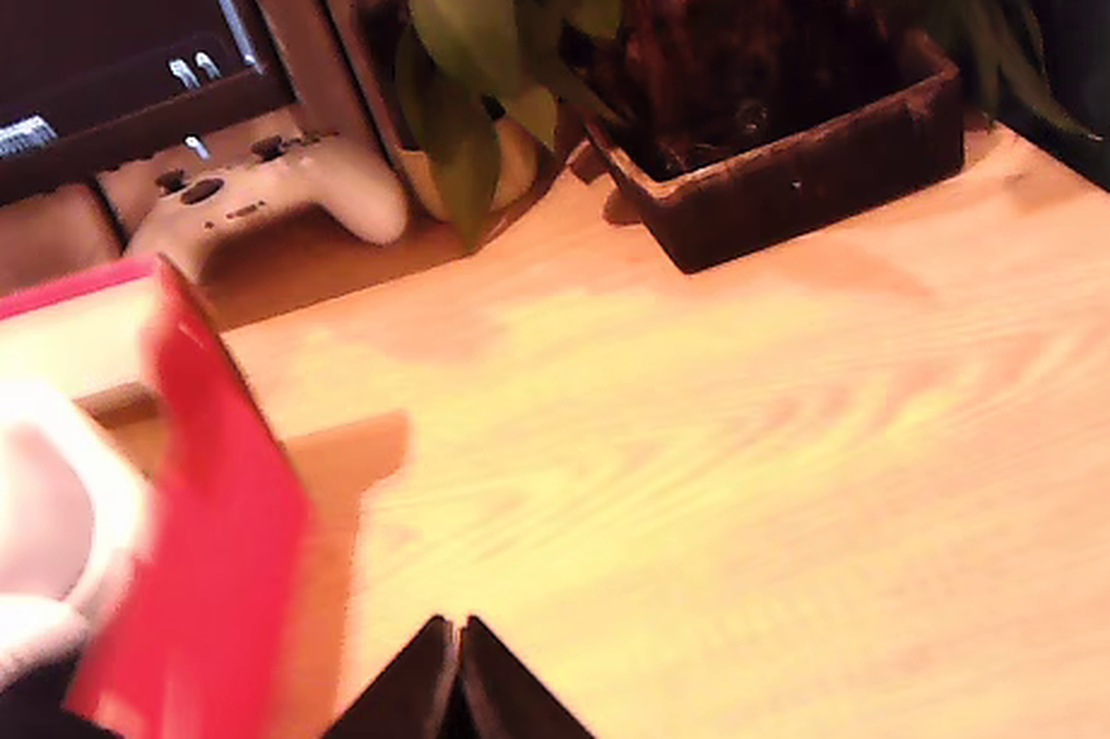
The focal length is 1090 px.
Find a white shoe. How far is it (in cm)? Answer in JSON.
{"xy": [15, 533], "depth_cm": 29.5}
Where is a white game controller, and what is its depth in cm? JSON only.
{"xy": [256, 196], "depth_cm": 57.2}
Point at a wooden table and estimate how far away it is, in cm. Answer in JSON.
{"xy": [810, 485], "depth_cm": 33.4}
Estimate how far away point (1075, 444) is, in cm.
31.1
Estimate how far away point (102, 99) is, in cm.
43.8
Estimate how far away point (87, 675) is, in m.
0.27
